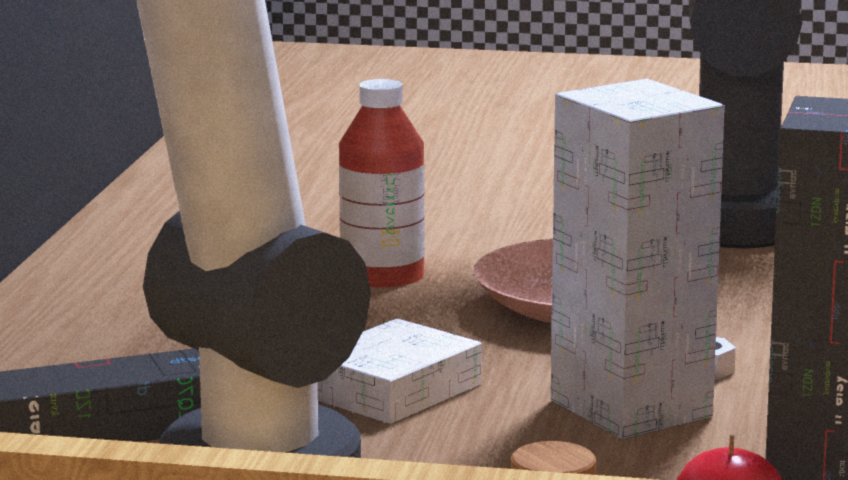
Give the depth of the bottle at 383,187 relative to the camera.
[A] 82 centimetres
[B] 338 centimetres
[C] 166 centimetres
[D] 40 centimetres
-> C
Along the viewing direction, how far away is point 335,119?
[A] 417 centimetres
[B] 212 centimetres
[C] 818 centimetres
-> B
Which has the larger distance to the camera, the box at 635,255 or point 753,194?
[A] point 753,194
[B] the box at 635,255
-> A
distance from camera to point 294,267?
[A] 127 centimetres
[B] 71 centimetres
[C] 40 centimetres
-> A
